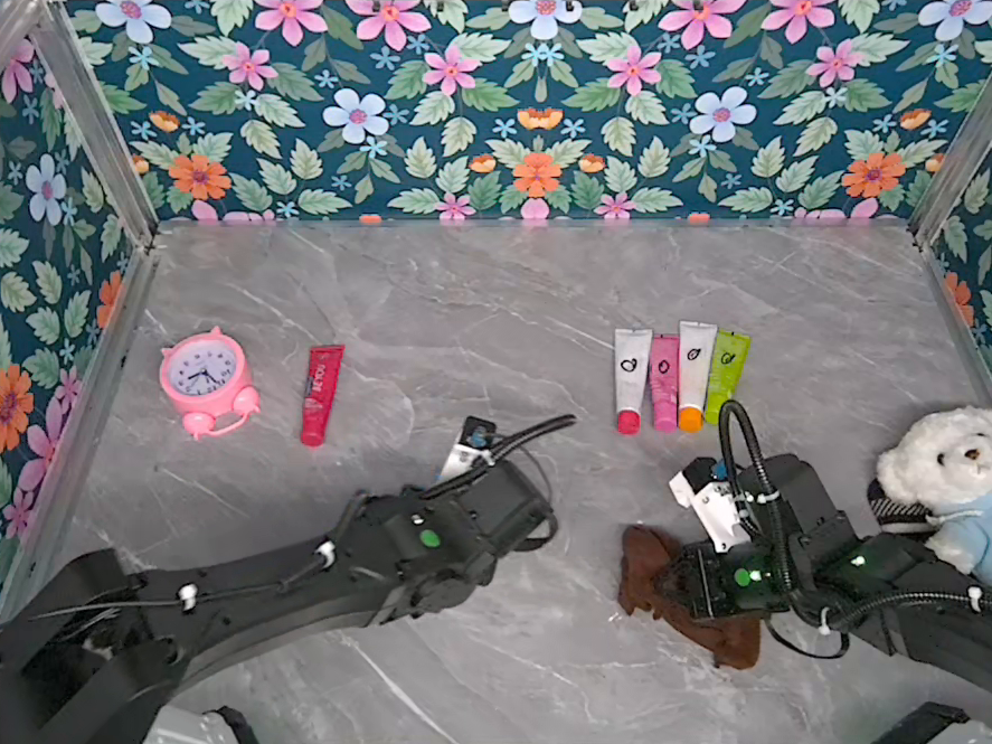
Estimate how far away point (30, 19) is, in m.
0.938
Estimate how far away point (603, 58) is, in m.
1.049
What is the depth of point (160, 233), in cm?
124.5
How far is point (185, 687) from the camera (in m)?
0.450
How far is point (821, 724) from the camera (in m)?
0.800
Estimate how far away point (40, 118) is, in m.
1.010
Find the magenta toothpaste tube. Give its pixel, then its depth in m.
(326, 364), 1.055 m
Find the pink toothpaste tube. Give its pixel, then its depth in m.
(663, 361), 1.050 m
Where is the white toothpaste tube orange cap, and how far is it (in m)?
(696, 341), 1.073 m
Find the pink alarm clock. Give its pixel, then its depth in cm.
(206, 375), 102.2 cm
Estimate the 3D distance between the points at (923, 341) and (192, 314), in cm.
98.4
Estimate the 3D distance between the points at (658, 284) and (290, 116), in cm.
55.6
